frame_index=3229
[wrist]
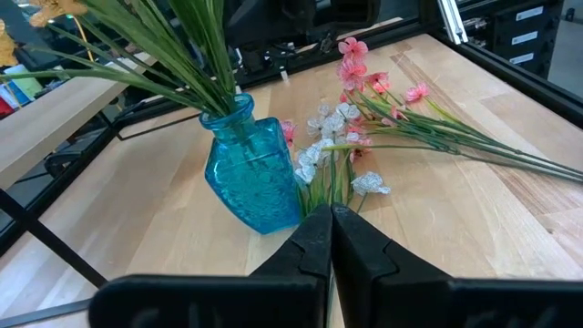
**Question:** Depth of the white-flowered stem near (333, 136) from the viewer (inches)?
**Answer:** Approximately 14.3 inches.

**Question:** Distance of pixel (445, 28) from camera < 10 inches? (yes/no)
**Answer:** No.

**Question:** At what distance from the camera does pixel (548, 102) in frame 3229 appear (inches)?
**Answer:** Approximately 12.6 inches.

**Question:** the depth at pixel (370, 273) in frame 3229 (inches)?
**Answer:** Approximately 2.4 inches.

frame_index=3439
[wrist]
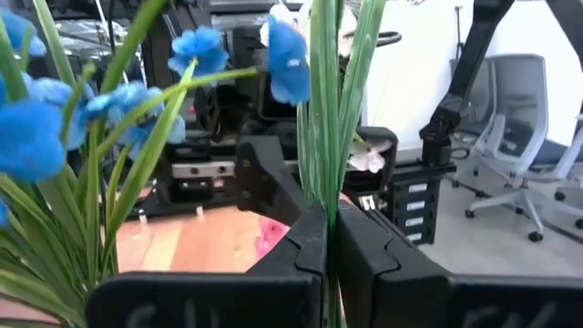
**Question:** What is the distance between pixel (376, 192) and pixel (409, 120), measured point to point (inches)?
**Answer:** Approximately 111.6 inches.

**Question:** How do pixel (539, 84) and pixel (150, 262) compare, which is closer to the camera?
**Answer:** Pixel (150, 262).

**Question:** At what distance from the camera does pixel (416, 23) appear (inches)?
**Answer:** Approximately 103.4 inches.

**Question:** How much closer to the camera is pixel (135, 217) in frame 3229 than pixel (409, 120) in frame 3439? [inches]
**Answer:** 97.8 inches.

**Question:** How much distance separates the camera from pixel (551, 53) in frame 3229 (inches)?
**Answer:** Approximately 23.3 inches.

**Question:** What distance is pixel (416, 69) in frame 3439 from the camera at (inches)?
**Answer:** Approximately 108.2 inches.

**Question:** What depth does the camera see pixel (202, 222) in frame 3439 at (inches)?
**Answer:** Approximately 21.8 inches.

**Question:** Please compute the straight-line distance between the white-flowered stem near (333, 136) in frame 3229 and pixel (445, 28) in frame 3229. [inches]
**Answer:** Approximately 14.5 inches.

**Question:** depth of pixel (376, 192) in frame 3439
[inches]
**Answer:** Approximately 11.1 inches.

